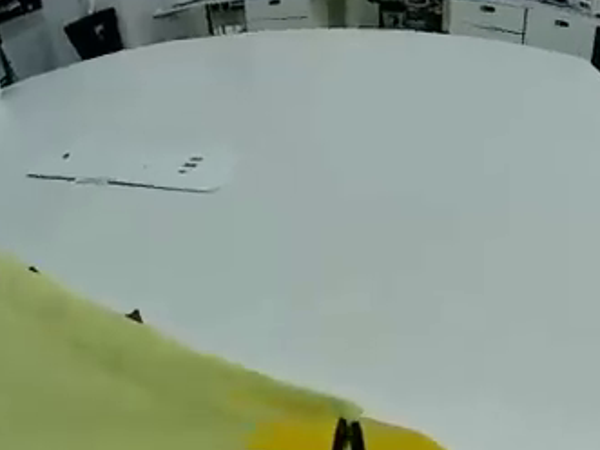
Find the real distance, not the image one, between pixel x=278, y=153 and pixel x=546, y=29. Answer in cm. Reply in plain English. Estimated: 194.7 cm.
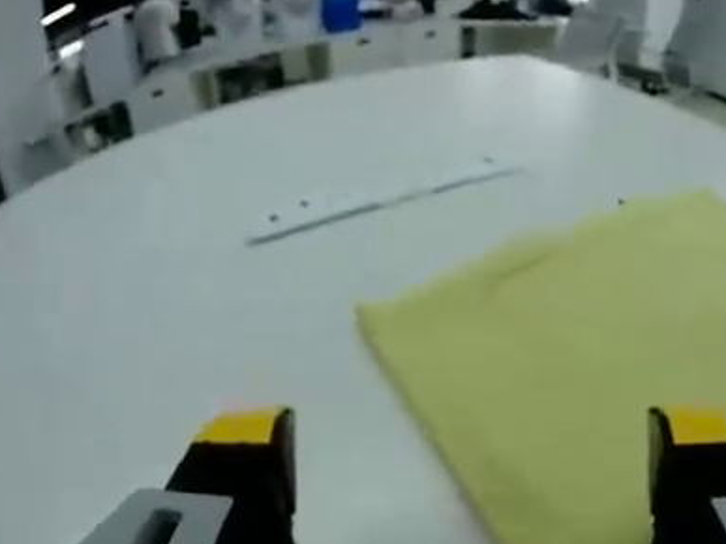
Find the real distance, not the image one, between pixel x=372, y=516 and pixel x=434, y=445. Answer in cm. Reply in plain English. Estimated: 4.6 cm.
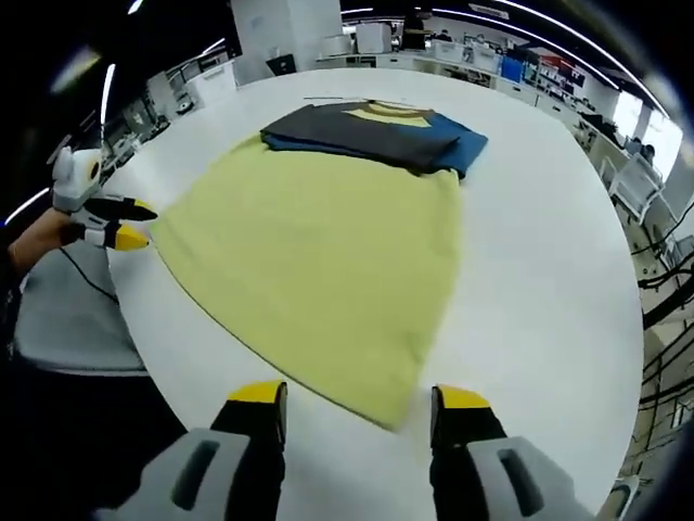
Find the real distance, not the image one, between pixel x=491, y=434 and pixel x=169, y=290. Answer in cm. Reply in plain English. Estimated: 25.8 cm.
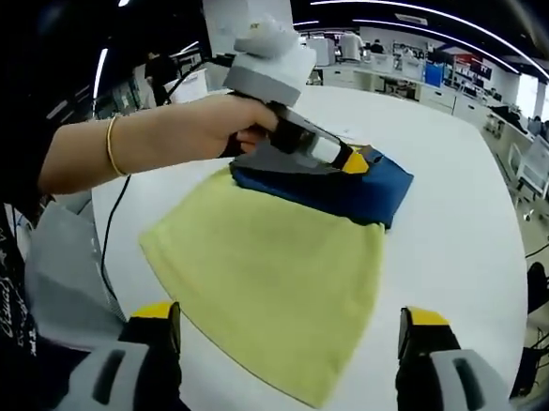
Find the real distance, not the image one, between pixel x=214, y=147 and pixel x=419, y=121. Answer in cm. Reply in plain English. Estimated: 68.9 cm.
